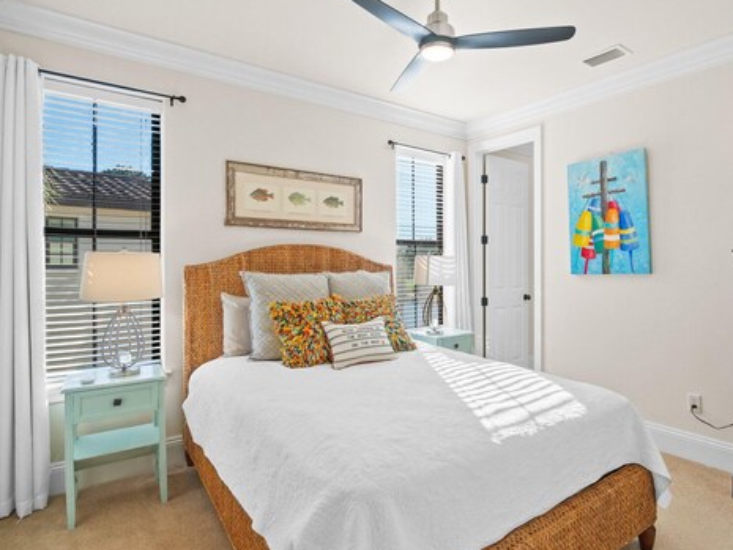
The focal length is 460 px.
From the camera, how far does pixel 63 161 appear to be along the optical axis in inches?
113

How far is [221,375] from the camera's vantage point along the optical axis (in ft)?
8.36

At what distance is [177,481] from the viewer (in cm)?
290

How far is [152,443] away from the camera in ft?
8.65

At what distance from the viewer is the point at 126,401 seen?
2578mm

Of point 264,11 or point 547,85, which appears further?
point 547,85

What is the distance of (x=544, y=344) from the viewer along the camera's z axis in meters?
3.89

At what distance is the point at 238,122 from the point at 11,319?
5.93 feet

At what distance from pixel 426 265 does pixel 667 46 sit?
89.9 inches

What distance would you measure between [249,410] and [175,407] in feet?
4.64

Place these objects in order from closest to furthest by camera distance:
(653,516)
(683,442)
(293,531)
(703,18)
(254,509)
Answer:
(293,531) < (254,509) < (653,516) < (703,18) < (683,442)

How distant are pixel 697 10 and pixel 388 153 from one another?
2.38m

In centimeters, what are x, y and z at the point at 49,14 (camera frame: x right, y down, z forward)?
(-175, -145, 267)

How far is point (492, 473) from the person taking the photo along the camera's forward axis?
1454 millimetres

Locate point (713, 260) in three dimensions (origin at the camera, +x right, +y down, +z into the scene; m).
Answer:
(2.27, -0.09, 2.80)

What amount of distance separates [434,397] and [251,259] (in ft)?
6.16

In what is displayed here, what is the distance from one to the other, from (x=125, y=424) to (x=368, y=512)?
233cm

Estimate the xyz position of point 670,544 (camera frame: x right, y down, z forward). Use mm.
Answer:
(1428, 1261, 2048)

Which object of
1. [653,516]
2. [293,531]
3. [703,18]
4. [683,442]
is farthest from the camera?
[683,442]

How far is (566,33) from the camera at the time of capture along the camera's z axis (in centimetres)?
206

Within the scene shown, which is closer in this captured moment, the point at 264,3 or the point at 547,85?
the point at 264,3

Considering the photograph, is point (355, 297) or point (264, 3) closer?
point (264, 3)

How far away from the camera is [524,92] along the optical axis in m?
3.62
